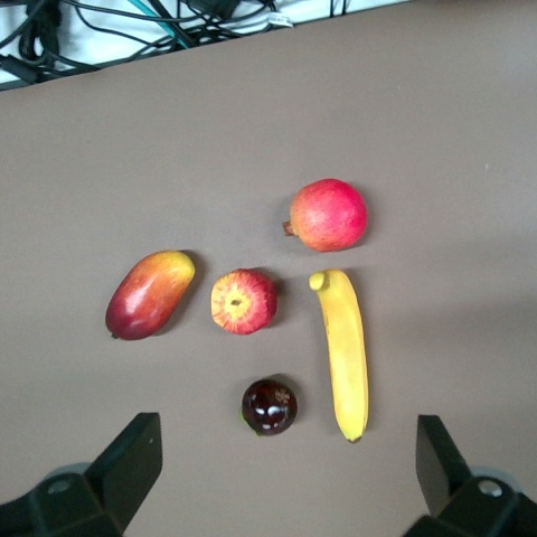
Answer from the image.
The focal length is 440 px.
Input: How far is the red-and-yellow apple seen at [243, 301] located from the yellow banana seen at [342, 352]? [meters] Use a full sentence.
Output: Taking depth into account, the red-and-yellow apple seen at [243, 301] and the yellow banana seen at [342, 352] are 0.114 m apart.
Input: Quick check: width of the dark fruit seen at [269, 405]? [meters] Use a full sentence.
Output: The breadth of the dark fruit seen at [269, 405] is about 0.057 m.
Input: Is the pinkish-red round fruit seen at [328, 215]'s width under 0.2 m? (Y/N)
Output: Y
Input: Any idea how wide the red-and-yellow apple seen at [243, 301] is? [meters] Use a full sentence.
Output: The breadth of the red-and-yellow apple seen at [243, 301] is about 0.067 m.
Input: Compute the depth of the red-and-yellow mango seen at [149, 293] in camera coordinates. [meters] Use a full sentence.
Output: The camera sees the red-and-yellow mango seen at [149, 293] at a depth of 0.460 m.
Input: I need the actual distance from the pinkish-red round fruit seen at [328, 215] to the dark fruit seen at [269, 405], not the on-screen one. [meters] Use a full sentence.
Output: The distance of the pinkish-red round fruit seen at [328, 215] from the dark fruit seen at [269, 405] is about 0.207 m.
